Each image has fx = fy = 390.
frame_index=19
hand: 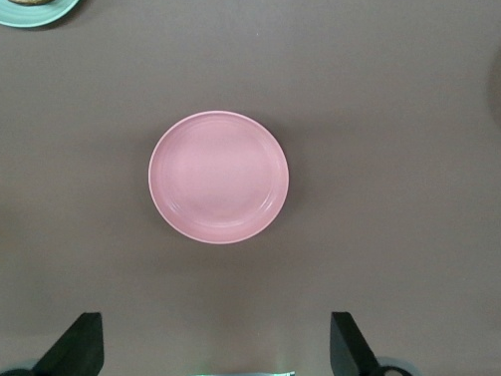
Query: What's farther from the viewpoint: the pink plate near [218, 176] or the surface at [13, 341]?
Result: The surface at [13, 341]
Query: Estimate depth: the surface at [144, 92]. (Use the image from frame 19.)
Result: 525 mm
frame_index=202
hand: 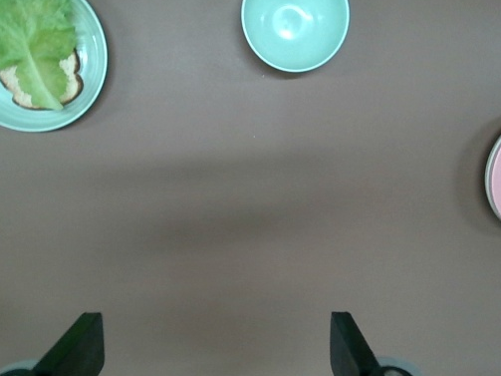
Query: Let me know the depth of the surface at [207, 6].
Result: 506 mm
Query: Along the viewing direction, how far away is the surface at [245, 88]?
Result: 535 mm
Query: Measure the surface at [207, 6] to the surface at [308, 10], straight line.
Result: 134 mm
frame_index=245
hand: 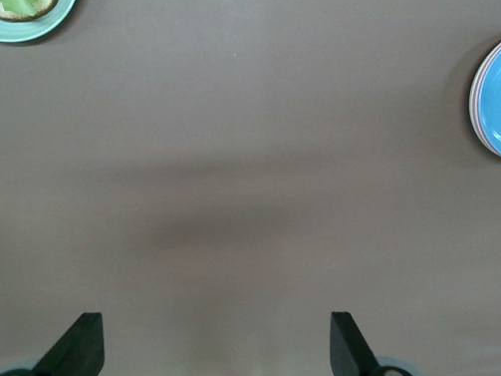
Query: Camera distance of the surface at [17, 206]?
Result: 567 mm
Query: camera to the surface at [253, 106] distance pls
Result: 558 mm
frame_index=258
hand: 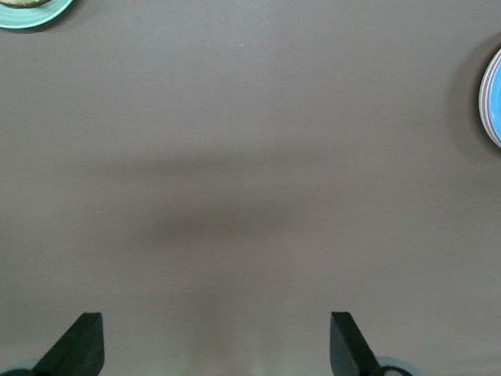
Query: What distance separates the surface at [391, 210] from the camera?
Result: 621 mm
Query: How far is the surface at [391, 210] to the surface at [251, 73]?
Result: 308 mm
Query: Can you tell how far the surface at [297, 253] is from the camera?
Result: 629 mm
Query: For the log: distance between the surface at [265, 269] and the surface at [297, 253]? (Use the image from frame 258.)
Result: 59 mm
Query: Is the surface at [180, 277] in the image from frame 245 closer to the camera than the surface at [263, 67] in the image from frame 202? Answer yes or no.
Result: No
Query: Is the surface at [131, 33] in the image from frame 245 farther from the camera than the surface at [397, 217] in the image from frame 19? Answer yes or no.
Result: No
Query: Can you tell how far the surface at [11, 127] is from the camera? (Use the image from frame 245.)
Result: 534 mm
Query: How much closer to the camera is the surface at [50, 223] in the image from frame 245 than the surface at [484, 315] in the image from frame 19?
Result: 90 mm
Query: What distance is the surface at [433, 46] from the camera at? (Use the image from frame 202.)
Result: 547 mm
